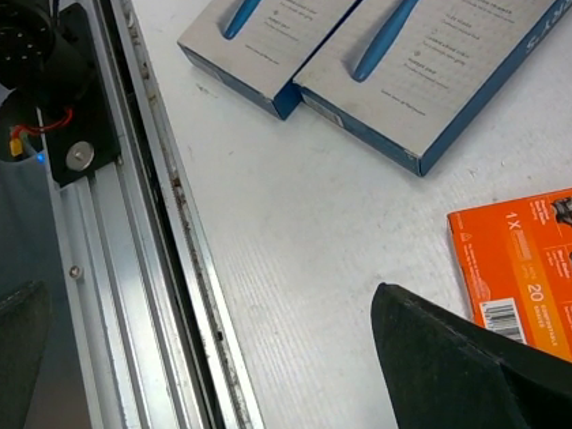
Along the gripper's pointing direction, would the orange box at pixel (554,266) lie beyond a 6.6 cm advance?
Yes
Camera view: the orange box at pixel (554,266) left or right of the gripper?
Right
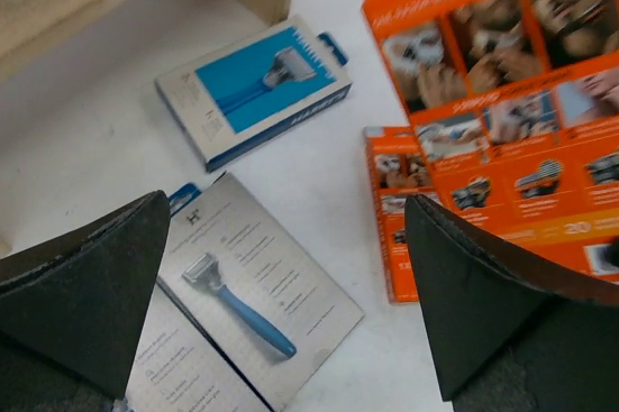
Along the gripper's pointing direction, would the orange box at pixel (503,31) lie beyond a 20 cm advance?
No
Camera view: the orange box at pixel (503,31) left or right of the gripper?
Right
